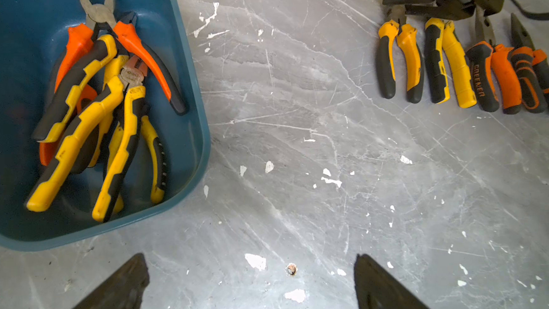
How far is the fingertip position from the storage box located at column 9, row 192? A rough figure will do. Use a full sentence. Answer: Right now, the storage box located at column 9, row 192 is 0.19 metres from the gripper tips.
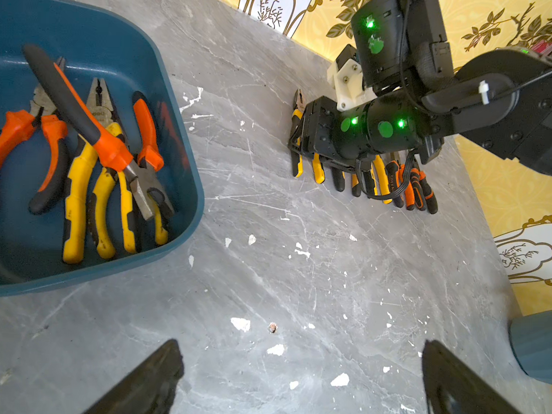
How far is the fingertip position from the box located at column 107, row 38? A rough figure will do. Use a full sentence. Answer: Right now, the box located at column 107, row 38 is 0.34 metres from the gripper tips.
